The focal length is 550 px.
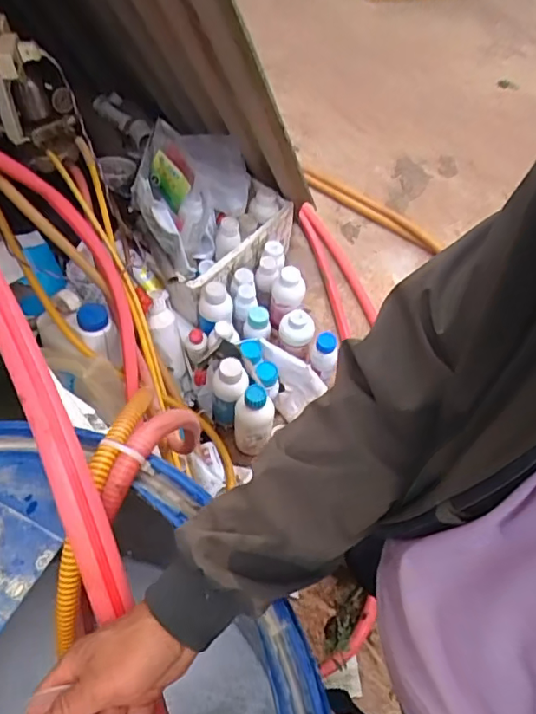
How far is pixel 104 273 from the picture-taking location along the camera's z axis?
1229 millimetres

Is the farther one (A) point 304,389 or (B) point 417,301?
(A) point 304,389

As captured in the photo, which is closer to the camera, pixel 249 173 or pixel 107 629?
pixel 107 629

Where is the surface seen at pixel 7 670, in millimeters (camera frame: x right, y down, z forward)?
(-354, 426, 752)

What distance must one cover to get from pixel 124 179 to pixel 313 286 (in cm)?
62.0

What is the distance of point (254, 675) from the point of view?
0.755m

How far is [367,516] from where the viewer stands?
15.71 inches

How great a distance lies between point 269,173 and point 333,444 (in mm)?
1244

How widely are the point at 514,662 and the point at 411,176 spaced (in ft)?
6.024

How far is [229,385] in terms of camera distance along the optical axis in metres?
1.256

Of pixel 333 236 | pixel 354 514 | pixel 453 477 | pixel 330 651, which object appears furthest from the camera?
pixel 333 236

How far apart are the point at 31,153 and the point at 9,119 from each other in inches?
3.53

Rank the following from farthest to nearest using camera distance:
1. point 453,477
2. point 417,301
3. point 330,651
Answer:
1. point 330,651
2. point 417,301
3. point 453,477

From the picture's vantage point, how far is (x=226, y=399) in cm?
127.6

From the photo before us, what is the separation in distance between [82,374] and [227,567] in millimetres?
874

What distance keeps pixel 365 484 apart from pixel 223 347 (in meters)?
0.966

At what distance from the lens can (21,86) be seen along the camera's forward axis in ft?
3.788

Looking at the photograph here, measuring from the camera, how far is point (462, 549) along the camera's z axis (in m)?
0.329

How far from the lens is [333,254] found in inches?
67.08

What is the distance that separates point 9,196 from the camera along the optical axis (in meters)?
1.194

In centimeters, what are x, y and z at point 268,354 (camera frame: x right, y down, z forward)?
(0.1, -0.5, 135.2)

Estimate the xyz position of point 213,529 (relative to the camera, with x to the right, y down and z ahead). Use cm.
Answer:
(-3.9, 12.3, 39.4)

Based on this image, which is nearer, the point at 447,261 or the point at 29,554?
the point at 447,261
